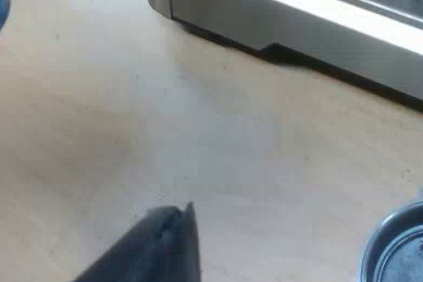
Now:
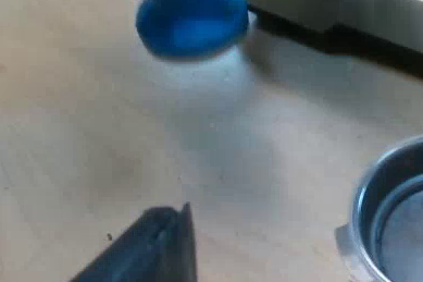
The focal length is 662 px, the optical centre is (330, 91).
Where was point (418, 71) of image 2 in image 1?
[355, 80]
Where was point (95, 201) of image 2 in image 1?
[56, 251]
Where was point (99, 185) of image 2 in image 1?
[57, 232]
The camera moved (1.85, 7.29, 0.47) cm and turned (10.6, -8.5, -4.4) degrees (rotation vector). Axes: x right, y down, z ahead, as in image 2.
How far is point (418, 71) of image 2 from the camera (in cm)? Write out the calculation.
Same point in image 1: (355, 80)
Lens distortion: small
With the camera's turn undone = (355, 80) rotated by (-10.6, 8.5, 4.4) degrees = (452, 210)
Parallax in y = 210 - 71 = 139 px
Pixels from centre = 210 - 91 = 119 px
Depth = (focal length × move down - pixels from centre × move ahead) / parallax = (662 × 7.29 - 119 × 0.47) / 139 = (4825.98 - 55.93) / 139 = 4770.05 / 139 = 34.3 cm
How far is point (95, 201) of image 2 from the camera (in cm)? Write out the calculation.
Same point in image 1: (56, 251)
Lens distortion: small
With the camera's turn undone = (56, 251) rotated by (-10.6, 8.5, 4.4) degrees = (137, 358)
Parallax in y = 358 - 201 = 157 px
Pixels from centre = 358 - 91 = 267 px
Depth = (focal length × move down - pixels from centre × move ahead) / parallax = (662 × 7.29 - 267 × 0.47) / 157 = (4825.98 - 125.49) / 157 = 4700.49 / 157 = 29.9 cm
